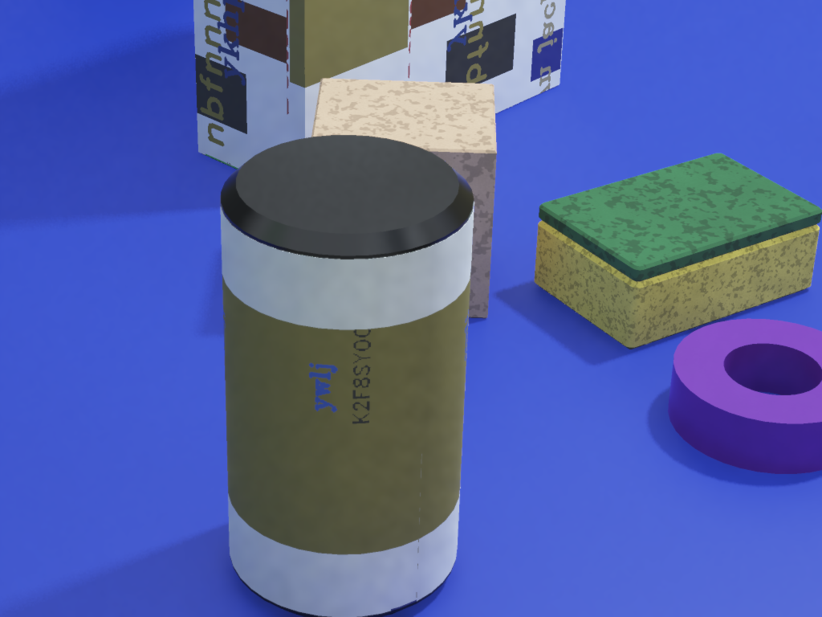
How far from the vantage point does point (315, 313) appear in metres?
0.467

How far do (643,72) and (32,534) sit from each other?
424 mm

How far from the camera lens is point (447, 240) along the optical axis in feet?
1.542

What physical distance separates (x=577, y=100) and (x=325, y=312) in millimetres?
395

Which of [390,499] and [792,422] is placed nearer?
[390,499]

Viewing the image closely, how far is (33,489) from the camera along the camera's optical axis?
571 millimetres

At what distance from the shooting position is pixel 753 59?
886 millimetres

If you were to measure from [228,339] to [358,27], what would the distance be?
0.266 meters

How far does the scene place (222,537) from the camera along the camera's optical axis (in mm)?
553

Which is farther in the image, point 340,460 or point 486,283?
point 486,283

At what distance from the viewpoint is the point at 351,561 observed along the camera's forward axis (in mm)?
505

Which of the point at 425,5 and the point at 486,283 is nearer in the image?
the point at 486,283

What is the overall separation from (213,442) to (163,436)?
1.7 centimetres

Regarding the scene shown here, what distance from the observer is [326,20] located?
715mm

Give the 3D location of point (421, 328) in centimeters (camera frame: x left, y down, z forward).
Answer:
(-0.3, 0.5, 47.6)

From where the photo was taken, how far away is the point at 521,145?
795 millimetres

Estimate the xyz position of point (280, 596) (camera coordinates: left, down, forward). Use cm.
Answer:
(3.6, 8.0, 51.7)
